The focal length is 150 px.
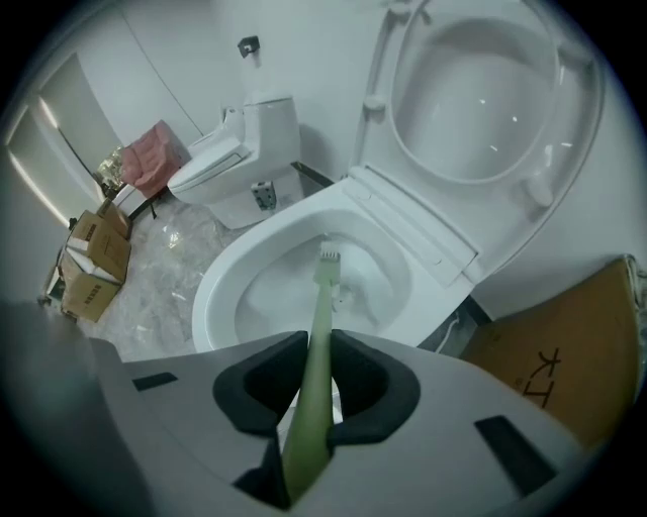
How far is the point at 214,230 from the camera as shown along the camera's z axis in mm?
945

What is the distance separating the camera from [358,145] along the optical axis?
31.5cm

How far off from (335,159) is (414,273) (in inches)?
32.26

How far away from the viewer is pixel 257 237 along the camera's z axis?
302 mm

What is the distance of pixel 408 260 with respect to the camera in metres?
0.255

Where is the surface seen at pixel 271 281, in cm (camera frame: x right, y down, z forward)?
(-13.7, 7.0, 40.6)

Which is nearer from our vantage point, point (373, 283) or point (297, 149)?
point (373, 283)

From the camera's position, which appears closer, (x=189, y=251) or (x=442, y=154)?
(x=442, y=154)

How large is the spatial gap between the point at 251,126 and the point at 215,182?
385 millimetres

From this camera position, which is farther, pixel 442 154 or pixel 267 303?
pixel 267 303

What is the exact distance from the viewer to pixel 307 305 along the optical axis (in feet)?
1.490

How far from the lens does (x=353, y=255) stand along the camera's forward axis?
1.416ft

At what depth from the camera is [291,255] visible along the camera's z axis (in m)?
0.418

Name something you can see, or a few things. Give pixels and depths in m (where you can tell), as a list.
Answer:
- large cardboard box (566,334)
- white toilet bowl (217,294): 0.254 m
- pale green toilet brush (315,354): 0.097 m

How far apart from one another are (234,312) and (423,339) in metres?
0.354

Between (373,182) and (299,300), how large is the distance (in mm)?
377

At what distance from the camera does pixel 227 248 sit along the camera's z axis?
291mm

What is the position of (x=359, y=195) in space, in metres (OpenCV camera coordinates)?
(0.086, -0.137, 0.327)
